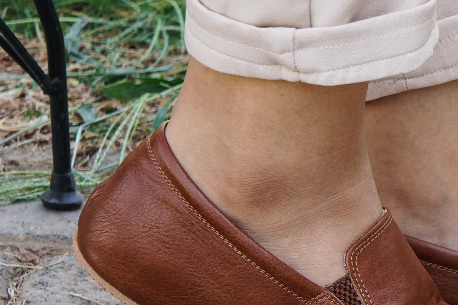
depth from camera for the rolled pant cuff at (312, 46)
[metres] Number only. 0.694
